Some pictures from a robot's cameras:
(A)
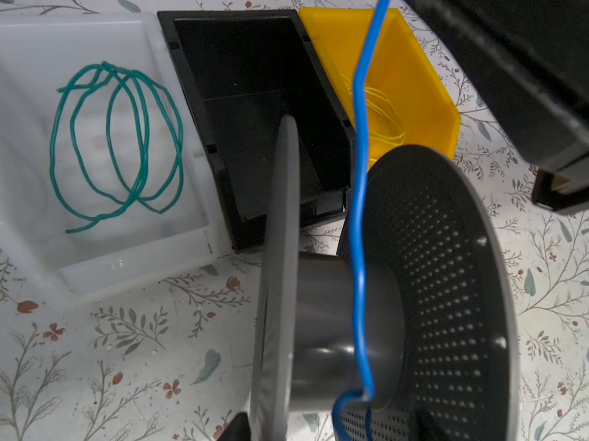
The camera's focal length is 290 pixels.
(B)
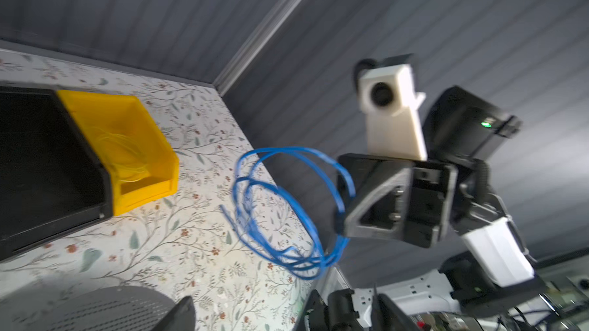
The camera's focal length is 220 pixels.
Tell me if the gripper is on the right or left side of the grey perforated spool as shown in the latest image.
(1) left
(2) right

(2)

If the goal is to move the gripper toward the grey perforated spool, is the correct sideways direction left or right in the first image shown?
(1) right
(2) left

(1)

